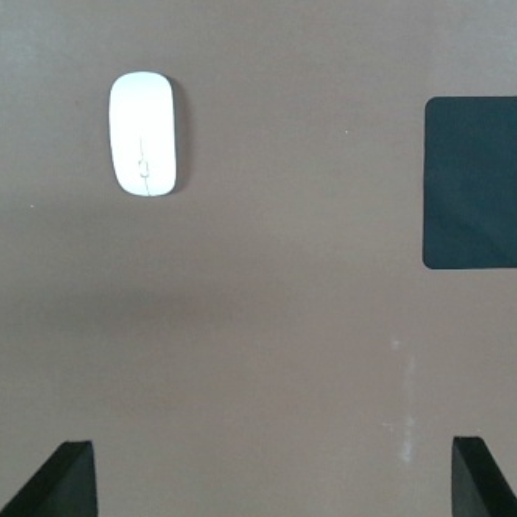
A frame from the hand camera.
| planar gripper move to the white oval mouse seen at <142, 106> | 5.8in left, then 5.2in up. |
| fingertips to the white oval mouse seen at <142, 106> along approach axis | 15.7in. |
